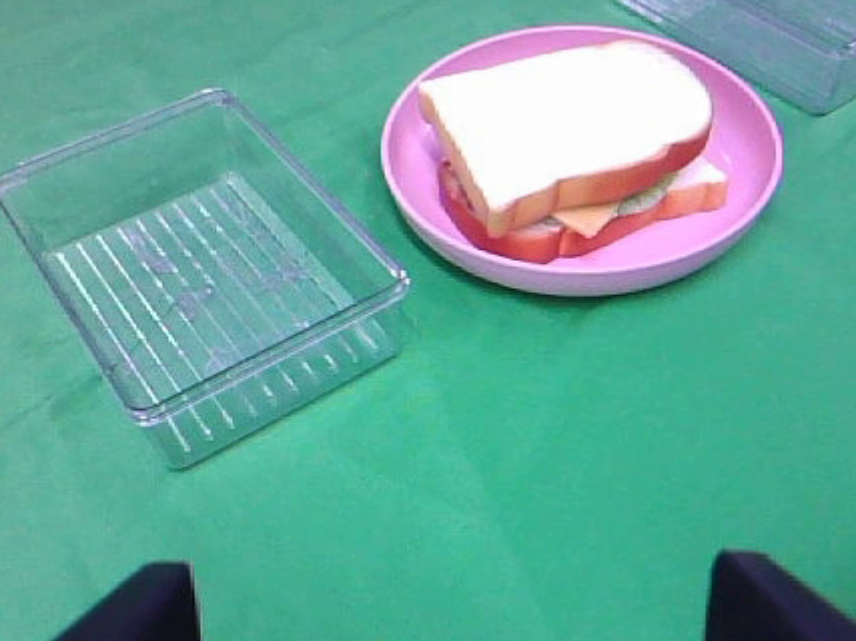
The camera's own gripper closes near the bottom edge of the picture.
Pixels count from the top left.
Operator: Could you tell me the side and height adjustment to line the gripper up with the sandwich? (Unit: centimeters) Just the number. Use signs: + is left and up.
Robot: [-6.9, 0.1]
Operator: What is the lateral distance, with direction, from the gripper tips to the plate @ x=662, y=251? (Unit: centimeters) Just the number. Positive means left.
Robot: -11.5
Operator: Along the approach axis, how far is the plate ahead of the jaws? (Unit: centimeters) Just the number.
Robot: 38.7
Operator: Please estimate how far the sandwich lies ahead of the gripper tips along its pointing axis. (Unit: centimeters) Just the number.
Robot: 39.5
